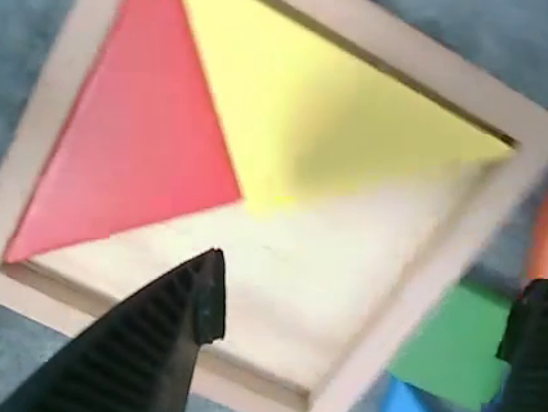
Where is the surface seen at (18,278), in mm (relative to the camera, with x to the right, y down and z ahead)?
(-73, 21, 167)

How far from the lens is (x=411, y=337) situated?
17.3 cm

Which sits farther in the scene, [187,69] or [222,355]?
[222,355]

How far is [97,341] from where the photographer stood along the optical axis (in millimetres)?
98

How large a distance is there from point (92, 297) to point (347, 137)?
8.8cm

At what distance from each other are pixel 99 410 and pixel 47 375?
0.034ft

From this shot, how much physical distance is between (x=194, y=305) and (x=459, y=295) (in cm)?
8.6

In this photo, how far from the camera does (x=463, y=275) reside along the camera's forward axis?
6.77 inches

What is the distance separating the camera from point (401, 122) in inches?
5.71

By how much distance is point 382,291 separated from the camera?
17.1 cm

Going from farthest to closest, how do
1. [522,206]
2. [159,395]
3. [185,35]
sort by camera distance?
[522,206] → [185,35] → [159,395]

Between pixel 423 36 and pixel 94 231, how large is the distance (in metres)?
0.10

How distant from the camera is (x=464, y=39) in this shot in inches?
5.71

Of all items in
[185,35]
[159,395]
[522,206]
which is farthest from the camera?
[522,206]

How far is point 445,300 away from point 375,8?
84 millimetres

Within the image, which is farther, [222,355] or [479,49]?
[222,355]

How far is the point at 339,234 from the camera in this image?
16.3 cm

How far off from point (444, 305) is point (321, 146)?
60 millimetres

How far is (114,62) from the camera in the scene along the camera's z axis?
0.457ft

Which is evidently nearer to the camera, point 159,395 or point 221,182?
point 159,395

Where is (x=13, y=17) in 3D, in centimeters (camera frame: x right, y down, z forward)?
(-6.4, -4.7, 14.1)

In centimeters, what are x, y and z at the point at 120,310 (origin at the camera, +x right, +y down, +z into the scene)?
(-2.8, 1.9, 10.6)

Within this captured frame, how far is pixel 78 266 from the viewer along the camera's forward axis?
6.63 inches
